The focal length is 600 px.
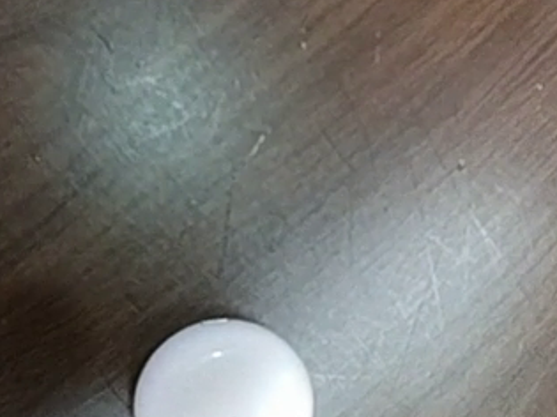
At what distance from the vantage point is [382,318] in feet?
0.602

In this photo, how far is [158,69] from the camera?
6.48 inches

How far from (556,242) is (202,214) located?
132 millimetres

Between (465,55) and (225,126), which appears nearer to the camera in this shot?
(225,126)

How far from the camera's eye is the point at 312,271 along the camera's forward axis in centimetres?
17.7

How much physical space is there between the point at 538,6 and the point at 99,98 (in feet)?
0.548

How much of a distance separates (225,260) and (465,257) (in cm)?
8.2

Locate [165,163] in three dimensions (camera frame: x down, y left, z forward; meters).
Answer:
(-0.013, 0.032, 0.165)

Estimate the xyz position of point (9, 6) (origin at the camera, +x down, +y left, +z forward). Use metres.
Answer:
(-0.058, 0.077, 0.152)

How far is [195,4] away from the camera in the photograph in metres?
0.168

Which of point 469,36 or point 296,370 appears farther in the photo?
point 469,36

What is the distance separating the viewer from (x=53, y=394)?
15.3 cm

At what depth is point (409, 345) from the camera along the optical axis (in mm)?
186

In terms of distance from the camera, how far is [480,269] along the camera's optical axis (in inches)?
7.68

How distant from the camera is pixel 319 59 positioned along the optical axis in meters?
0.180

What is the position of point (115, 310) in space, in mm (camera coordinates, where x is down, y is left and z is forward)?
(29, 45, 159)

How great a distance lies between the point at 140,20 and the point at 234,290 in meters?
0.083

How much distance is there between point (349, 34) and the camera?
0.183m

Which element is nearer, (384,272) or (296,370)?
(296,370)

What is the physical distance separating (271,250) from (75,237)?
2.22 inches

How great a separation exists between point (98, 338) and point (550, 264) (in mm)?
159
